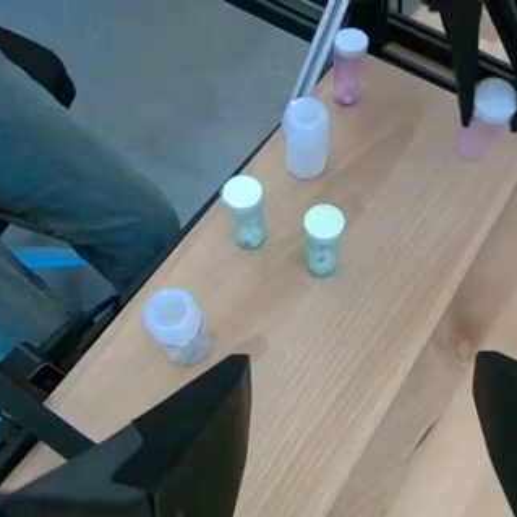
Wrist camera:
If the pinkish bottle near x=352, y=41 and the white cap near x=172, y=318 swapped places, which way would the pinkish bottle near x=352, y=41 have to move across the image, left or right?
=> left
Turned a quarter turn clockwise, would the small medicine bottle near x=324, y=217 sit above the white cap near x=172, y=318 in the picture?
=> no
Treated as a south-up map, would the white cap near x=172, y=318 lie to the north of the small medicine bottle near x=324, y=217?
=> yes
